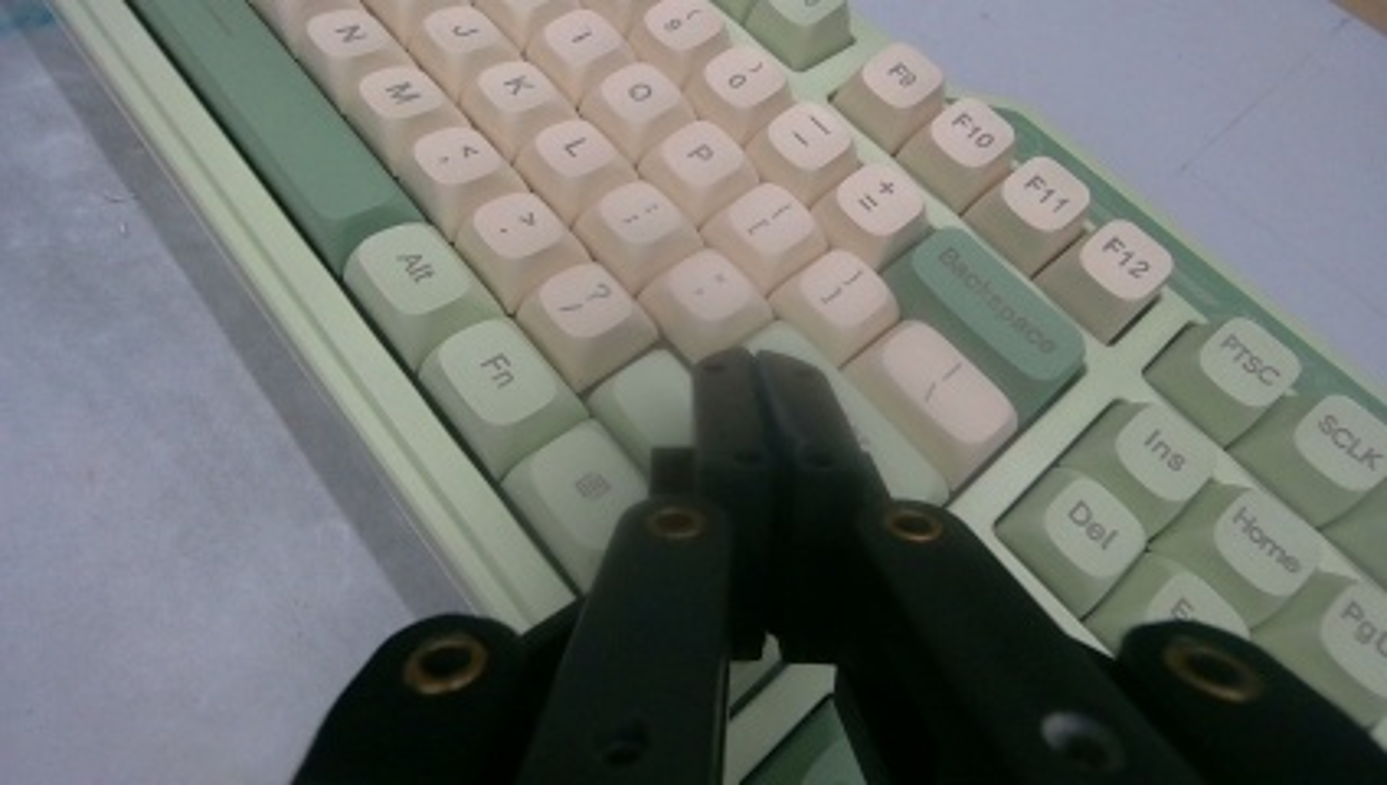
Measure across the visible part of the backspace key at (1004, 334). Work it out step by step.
True span: about 3.6 cm
Opposite edges: (914, 247), (1062, 390)
Span in the image = sqrt((1062 - 914)^2 + (390 - 247)^2) = 206 px
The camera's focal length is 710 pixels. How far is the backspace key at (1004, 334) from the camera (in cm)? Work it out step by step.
Depth = focal length * true span / span in the image = 710 * 3.6 / 206 = 12.4 cm
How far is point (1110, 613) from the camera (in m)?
0.109
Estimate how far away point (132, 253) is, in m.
0.139
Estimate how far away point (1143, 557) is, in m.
0.114
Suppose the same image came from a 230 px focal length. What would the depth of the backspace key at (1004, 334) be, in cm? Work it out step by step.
Depth = focal length * true span / span in the image = 230 * 3.6 / 206 = 4.0 cm
